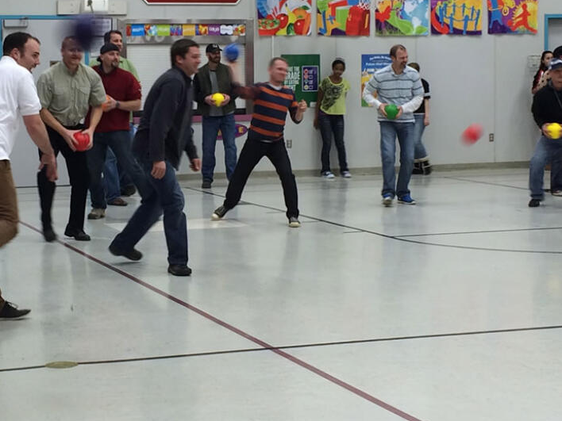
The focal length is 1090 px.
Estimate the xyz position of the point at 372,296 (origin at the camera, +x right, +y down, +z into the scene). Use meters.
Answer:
(0.63, 0.59, 7.65)

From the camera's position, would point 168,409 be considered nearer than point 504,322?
Yes

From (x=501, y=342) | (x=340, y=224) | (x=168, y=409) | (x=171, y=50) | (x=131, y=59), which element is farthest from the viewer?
(x=131, y=59)

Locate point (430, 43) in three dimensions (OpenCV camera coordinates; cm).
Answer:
(245, -275, 1795)

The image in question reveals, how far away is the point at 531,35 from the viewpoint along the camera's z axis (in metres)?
18.6

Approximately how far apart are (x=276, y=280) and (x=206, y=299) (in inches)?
34.5

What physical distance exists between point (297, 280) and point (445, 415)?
11.1ft

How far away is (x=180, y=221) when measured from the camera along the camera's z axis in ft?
27.5

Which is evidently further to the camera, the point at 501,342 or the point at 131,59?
the point at 131,59

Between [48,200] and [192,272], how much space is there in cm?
224

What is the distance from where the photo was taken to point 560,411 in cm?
502

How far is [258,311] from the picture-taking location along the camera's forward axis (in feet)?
23.4

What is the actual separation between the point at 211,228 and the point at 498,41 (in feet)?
29.5

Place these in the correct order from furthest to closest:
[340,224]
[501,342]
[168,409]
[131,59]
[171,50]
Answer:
[131,59] → [340,224] → [171,50] → [501,342] → [168,409]

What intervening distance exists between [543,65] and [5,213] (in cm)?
1226

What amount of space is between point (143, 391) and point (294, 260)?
398 centimetres

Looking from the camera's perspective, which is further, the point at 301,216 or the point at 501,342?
the point at 301,216

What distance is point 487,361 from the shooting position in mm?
5901

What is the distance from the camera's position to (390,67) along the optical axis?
43.8 feet

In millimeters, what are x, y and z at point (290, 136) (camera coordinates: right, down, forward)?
(144, -1174, 17287)

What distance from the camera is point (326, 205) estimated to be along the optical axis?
43.3 ft

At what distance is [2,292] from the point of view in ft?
25.3

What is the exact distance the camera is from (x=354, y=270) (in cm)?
865
